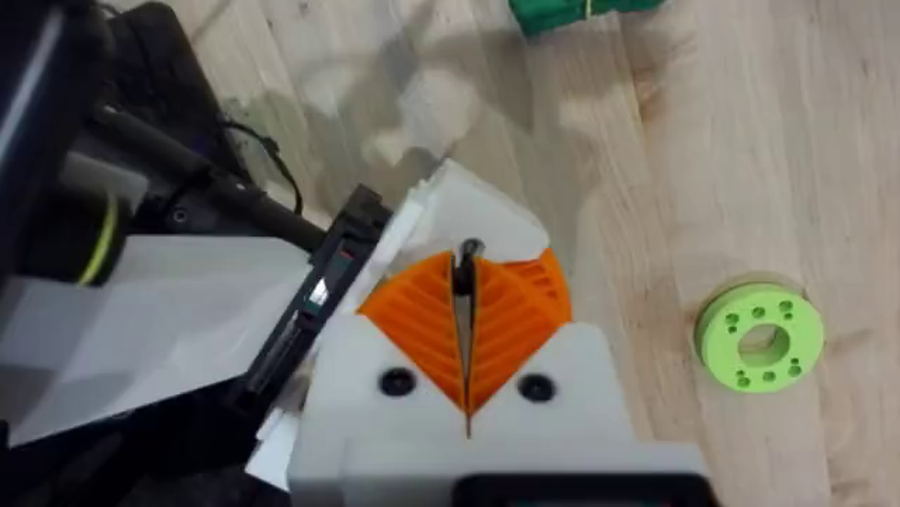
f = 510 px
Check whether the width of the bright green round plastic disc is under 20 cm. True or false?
true

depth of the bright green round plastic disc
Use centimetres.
38.2 cm

